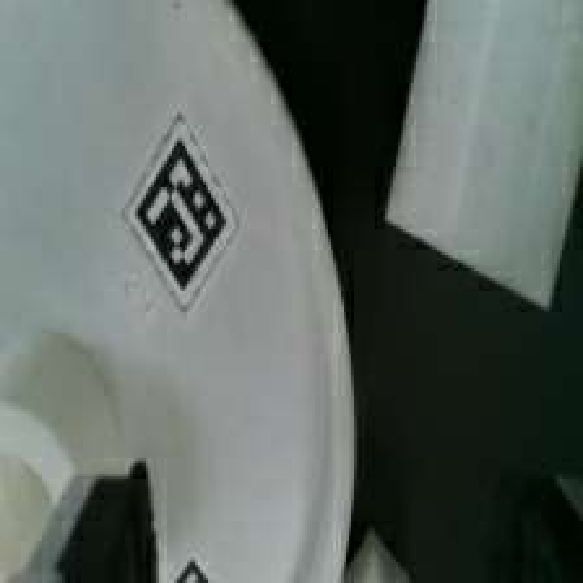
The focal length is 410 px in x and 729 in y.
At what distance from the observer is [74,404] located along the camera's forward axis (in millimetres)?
121

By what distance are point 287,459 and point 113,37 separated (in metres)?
0.09

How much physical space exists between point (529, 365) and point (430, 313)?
0.04 m

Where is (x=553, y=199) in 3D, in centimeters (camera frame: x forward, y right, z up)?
(9.0, 5.6, 1.1)

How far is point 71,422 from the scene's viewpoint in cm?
11.7

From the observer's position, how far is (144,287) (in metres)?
0.13

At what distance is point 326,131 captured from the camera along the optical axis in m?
0.13

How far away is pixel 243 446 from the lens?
14.2 cm

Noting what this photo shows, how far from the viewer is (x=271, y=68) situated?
0.402ft

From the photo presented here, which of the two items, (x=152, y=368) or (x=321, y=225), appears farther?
(x=152, y=368)

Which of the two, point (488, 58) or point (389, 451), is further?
point (389, 451)

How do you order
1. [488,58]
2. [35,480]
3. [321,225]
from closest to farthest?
[488,58], [321,225], [35,480]

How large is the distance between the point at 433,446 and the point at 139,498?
109 mm

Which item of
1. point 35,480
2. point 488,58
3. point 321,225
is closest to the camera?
point 488,58

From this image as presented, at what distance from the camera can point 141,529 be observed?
0.08 m

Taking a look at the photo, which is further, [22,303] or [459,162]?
[22,303]

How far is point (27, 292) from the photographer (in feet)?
0.42

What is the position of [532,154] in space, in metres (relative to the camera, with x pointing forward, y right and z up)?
(0.088, 0.050, 0.016)

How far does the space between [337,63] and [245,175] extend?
0.109 ft

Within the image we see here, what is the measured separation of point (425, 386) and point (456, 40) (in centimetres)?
7.5

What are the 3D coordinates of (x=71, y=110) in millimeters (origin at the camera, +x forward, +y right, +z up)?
(118, -64, 28)

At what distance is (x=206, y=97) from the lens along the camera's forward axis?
0.12m

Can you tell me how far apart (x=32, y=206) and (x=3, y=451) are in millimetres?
40
